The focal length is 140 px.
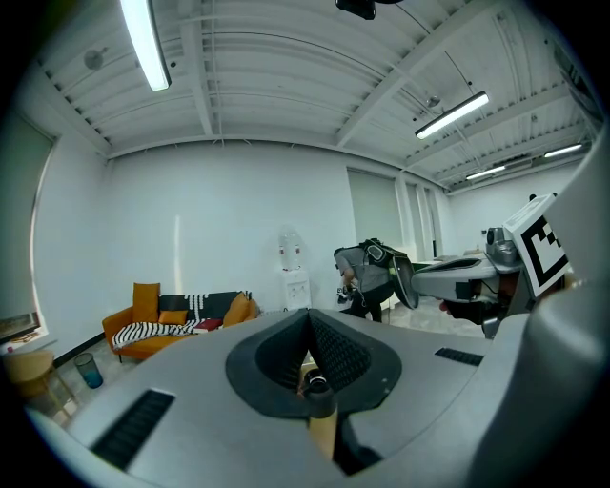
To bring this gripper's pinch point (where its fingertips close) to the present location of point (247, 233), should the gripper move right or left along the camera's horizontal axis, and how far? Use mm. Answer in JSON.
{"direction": "left", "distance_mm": 765}

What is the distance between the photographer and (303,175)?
209.2cm

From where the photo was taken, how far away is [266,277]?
5.932 ft

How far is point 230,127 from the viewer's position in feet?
5.187

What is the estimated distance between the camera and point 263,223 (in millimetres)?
1848

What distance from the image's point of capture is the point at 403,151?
7.933 feet

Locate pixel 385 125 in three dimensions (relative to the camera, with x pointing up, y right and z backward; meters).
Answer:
(1.870, 1.281, -1.781)

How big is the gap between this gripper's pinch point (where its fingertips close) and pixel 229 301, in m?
1.878

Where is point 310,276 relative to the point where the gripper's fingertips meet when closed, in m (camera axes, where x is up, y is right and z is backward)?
(-0.463, 0.048, -1.896)

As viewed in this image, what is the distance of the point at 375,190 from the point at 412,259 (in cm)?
182.4

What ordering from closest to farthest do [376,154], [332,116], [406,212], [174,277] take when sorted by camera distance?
1. [174,277]
2. [332,116]
3. [376,154]
4. [406,212]

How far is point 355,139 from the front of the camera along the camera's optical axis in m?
2.190

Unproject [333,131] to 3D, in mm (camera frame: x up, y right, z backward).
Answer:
(1796, 438, -2000)

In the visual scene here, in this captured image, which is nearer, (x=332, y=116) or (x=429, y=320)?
(x=429, y=320)

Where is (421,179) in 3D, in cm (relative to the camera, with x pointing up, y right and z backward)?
(180.3, 340.3, -338.6)

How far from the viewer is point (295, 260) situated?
173.2 cm

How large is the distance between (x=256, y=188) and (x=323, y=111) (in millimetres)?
1434

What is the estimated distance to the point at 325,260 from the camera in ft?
6.897

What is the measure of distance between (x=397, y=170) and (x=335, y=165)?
1916 mm

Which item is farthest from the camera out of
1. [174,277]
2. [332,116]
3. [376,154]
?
[376,154]

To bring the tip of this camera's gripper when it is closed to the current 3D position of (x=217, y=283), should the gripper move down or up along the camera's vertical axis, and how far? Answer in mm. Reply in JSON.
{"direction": "down", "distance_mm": 486}

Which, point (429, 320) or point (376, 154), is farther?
point (376, 154)

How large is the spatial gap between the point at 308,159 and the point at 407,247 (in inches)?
111.41

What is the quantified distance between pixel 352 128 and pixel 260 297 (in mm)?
2692

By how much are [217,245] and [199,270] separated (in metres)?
0.393

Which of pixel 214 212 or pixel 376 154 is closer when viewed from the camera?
pixel 214 212

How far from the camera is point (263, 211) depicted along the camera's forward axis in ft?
6.097
